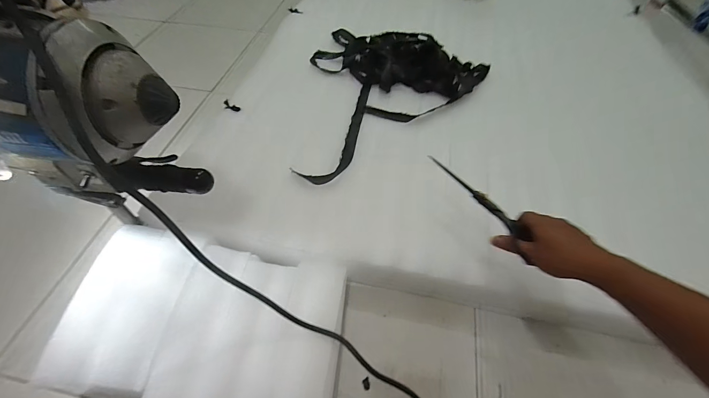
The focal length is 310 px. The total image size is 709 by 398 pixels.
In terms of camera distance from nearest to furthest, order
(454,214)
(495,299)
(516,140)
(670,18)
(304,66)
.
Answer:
(495,299), (454,214), (516,140), (304,66), (670,18)

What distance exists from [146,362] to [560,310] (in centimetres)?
63.0

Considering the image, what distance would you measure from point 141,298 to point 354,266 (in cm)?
33.4

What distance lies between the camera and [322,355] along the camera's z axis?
17.78 inches

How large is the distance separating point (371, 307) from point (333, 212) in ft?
0.634

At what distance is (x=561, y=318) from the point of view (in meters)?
0.515

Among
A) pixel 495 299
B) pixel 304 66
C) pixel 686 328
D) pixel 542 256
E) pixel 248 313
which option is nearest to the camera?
pixel 686 328

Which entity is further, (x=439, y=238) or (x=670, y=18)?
(x=670, y=18)

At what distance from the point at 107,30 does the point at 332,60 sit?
61.4cm

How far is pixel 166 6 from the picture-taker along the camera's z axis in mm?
1480

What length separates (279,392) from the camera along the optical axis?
431mm

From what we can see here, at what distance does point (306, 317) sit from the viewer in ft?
1.570

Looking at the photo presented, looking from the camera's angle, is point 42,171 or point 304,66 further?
point 304,66

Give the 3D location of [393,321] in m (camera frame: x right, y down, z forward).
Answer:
(0.072, 0.225, 0.576)

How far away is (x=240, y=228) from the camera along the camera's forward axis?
57.7 cm

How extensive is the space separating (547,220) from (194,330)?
52.1cm

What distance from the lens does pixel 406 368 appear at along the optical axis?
0.529 metres

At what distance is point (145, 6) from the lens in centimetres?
141.8

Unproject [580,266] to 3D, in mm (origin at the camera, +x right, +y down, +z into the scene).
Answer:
(260, 78, 363)

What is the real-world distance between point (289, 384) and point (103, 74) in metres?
0.431

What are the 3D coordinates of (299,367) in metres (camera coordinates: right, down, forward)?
(-0.079, 0.239, 0.446)

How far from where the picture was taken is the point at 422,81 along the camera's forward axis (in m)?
0.822

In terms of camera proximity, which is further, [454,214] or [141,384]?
[454,214]
